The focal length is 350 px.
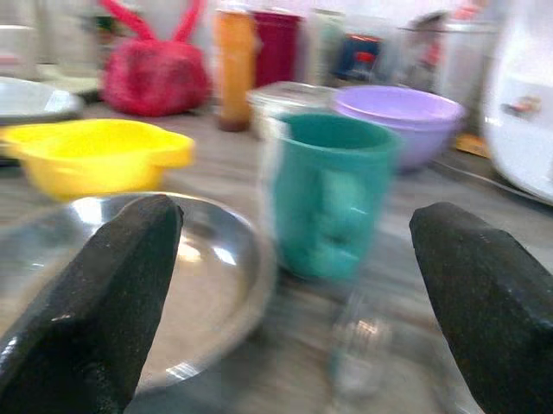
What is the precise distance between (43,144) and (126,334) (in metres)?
0.28

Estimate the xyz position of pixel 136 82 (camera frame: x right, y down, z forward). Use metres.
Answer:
(-0.209, -0.177, 0.519)

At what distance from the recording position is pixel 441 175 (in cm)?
41.3

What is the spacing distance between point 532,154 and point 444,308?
34.4cm

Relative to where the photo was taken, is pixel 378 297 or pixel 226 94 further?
pixel 226 94

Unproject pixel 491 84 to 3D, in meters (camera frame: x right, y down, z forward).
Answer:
(0.238, -0.129, 0.387)

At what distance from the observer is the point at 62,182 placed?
24.8 cm

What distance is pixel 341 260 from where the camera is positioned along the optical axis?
204 millimetres

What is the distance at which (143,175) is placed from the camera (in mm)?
262

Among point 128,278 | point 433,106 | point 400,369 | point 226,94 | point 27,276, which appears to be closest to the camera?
point 128,278

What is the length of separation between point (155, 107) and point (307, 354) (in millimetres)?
457

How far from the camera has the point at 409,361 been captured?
0.17m

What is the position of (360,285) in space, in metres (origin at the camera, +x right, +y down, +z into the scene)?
(0.054, 0.054, 0.225)

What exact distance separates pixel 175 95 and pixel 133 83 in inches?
2.44

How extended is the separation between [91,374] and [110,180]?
213 millimetres

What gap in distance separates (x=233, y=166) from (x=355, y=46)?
1.129 ft

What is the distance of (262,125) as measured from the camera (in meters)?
0.46

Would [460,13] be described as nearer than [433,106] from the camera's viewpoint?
No

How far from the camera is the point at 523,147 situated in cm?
34.7

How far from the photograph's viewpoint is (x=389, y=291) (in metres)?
0.22

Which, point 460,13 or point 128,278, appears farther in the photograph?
point 460,13

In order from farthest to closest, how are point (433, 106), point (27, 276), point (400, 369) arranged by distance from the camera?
point (433, 106), point (27, 276), point (400, 369)

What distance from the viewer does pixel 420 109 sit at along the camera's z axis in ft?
1.43
